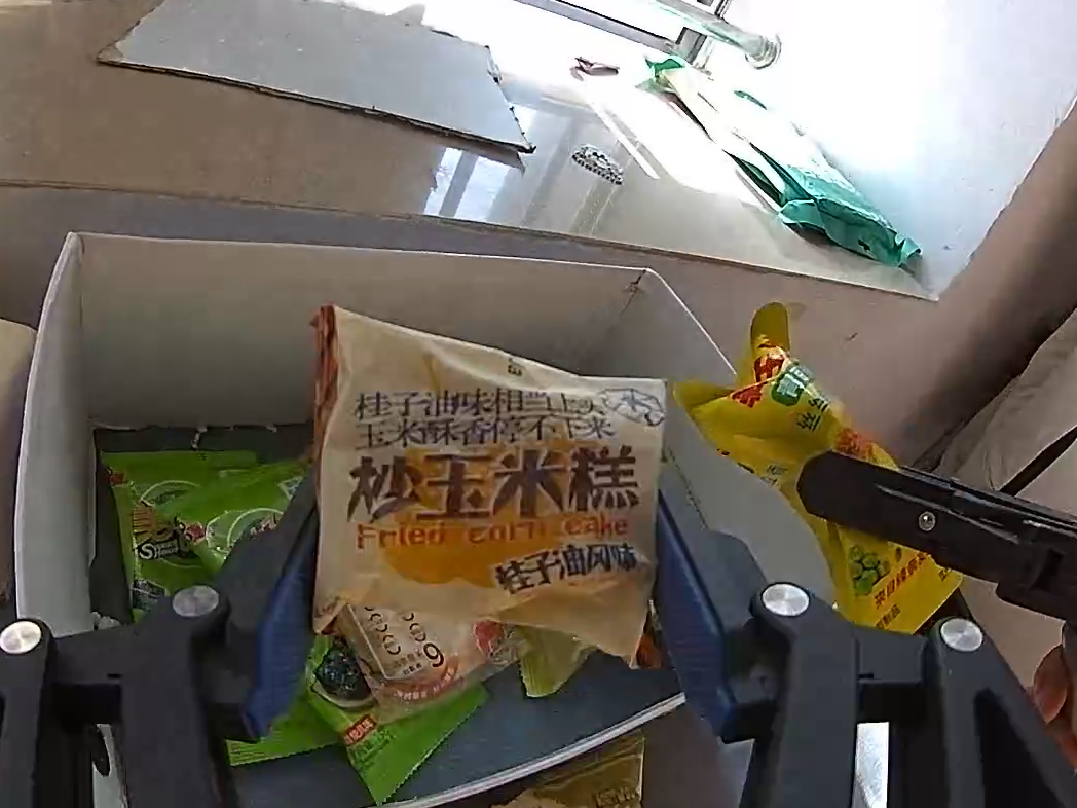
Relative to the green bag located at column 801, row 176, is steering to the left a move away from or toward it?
away from
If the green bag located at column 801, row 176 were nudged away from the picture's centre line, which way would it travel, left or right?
right
